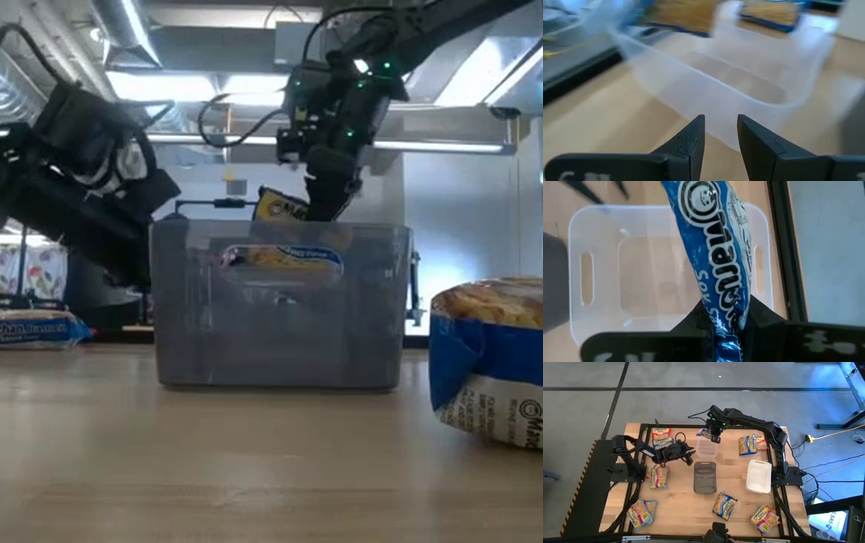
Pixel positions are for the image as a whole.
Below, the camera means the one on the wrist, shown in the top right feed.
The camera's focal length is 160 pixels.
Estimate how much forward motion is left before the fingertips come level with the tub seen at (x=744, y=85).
around 123 millimetres
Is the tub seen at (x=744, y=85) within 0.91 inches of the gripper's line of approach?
no
